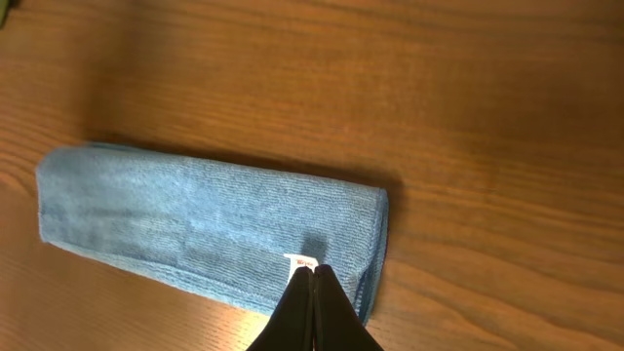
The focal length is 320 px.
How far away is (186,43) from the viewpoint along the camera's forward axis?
0.935 ft

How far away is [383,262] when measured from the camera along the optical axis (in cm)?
21.2

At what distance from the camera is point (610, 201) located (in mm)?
184

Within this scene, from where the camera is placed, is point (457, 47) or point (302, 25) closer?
point (457, 47)

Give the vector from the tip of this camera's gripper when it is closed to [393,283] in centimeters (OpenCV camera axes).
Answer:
(5.7, 3.9, 11.9)

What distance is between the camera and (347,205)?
20.4 centimetres

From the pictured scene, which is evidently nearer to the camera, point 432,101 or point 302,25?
point 432,101

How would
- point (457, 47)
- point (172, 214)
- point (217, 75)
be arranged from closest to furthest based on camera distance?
point (457, 47) < point (172, 214) < point (217, 75)

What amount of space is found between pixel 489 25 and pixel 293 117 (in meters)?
0.150

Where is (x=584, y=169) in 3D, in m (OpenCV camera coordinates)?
(0.166, -0.003, 0.189)

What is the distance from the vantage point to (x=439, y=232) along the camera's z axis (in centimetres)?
20.9

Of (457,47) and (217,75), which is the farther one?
(217,75)

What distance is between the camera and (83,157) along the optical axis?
0.879ft

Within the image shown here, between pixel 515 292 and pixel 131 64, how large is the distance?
36.4 cm

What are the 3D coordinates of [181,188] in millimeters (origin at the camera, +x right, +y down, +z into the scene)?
(-97, 11, 240)

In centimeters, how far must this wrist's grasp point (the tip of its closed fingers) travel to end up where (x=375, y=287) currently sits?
13.2

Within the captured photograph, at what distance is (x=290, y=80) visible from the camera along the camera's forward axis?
0.251 meters

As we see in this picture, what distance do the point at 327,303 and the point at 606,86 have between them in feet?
0.751

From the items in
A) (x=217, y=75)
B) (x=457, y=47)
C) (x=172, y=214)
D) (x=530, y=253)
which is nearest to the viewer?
(x=530, y=253)

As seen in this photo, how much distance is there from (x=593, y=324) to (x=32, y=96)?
1.694ft

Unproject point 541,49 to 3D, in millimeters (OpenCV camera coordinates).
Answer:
(150, -81, 202)

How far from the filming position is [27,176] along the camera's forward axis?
0.328 metres

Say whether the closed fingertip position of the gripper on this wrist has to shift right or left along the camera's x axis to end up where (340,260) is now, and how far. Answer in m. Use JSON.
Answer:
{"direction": "right", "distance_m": 0.021}

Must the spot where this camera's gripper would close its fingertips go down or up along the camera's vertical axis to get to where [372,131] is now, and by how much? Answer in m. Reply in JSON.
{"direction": "up", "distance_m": 0.066}

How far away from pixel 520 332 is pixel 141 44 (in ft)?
1.246

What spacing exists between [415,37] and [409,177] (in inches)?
4.00

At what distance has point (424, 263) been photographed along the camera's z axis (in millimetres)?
210
